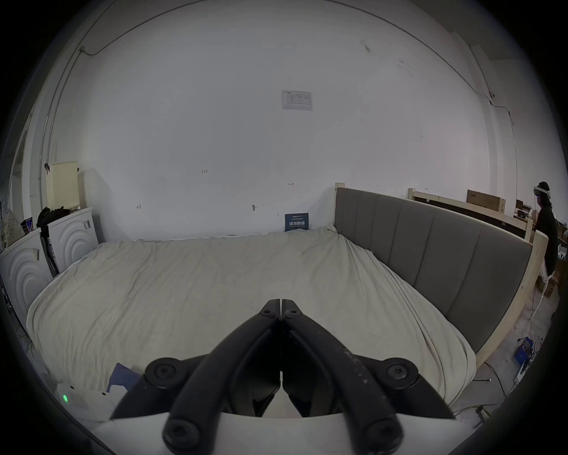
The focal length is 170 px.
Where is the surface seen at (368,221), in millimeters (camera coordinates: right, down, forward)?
(400, -33, 732)

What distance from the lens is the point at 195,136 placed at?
38.10 inches

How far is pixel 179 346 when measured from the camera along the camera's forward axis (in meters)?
0.305

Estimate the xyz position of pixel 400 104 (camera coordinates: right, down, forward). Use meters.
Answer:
(1.103, -1.173, 1.055)

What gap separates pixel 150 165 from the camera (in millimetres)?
964

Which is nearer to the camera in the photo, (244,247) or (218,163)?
(244,247)

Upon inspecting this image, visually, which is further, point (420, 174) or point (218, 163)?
point (420, 174)

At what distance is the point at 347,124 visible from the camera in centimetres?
108.4

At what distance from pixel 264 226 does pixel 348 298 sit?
85.8 centimetres

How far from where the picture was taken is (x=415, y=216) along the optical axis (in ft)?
1.469

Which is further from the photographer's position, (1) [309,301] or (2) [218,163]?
(2) [218,163]

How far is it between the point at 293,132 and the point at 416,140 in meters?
1.255

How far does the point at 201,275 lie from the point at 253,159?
818 millimetres

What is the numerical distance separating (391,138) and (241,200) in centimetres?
138.6

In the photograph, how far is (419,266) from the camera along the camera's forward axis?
1.354ft

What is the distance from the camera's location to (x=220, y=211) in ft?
3.772

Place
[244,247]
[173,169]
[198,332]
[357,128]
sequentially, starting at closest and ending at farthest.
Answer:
[198,332], [244,247], [173,169], [357,128]

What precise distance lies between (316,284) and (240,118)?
44.30 inches

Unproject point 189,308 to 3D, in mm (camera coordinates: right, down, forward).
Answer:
(-302, 256, 443)

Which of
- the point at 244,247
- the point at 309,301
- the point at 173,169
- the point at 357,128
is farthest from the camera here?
the point at 357,128

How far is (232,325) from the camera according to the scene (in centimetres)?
40.1

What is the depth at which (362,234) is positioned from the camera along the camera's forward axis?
2.590ft

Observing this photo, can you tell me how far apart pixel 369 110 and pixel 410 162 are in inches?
24.62
